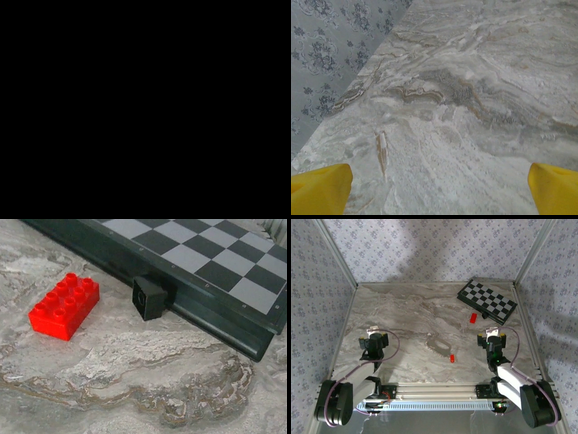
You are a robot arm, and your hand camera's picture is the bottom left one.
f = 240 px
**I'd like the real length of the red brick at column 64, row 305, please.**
63mm.

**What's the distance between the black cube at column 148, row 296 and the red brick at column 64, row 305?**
72mm.

